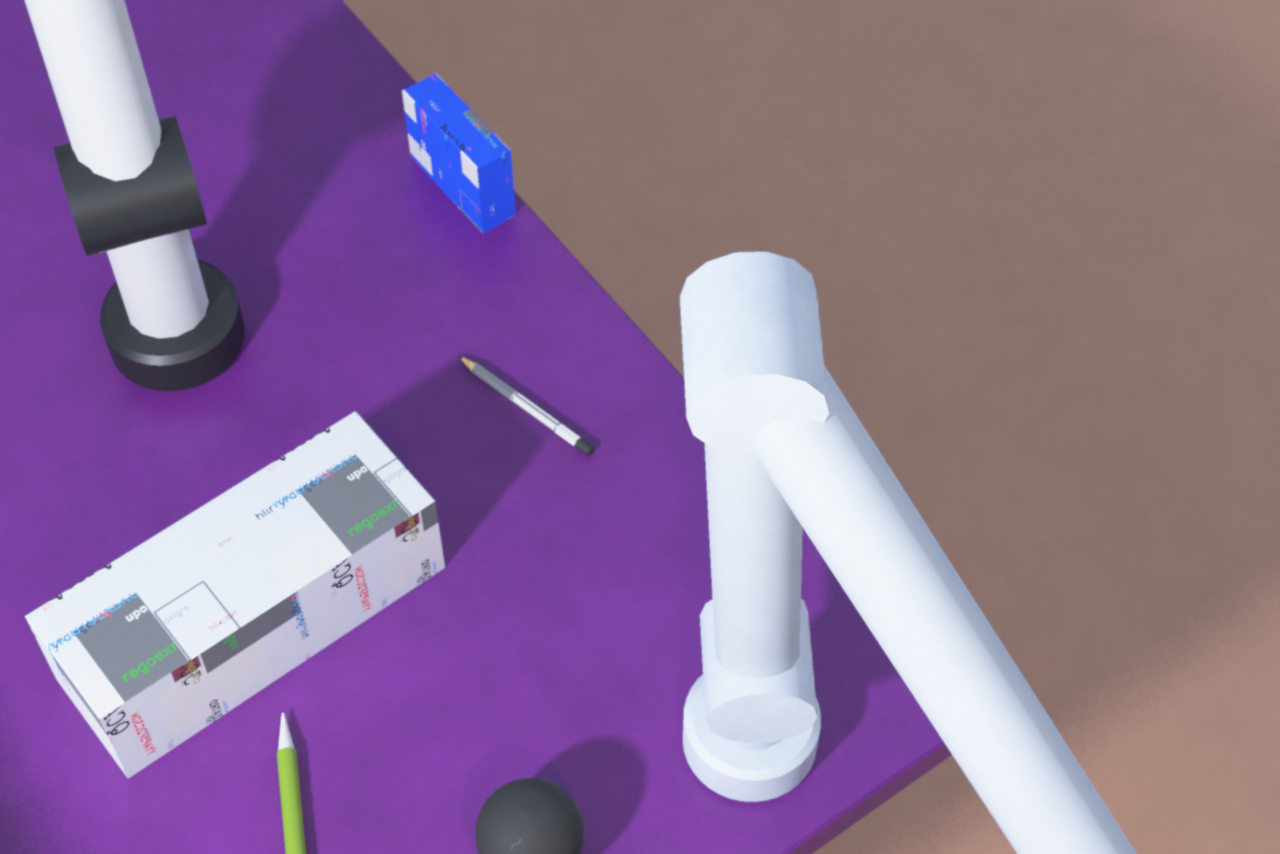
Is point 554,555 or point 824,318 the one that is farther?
point 824,318

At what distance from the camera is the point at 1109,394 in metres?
2.298

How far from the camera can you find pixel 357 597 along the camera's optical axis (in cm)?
114.3

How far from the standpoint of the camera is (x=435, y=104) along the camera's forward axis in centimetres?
130.6

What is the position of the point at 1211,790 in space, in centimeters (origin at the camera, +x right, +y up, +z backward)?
(56.5, -35.9, -202.8)

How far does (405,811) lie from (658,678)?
15.8 cm

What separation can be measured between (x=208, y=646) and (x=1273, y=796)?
129.9 centimetres

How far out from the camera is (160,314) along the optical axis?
1.218 meters

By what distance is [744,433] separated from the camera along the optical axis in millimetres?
821

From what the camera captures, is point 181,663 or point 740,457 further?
point 181,663

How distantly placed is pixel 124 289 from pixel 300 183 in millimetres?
183

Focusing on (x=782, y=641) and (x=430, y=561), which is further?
(x=430, y=561)

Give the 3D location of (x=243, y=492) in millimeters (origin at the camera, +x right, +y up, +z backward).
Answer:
(-218, -36, -1129)

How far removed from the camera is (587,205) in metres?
2.452

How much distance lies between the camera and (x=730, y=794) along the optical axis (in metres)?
1.098

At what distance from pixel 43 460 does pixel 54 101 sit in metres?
0.295

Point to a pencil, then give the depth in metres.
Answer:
[530, 407], 1.243 metres

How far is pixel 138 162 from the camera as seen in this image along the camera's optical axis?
3.694 ft
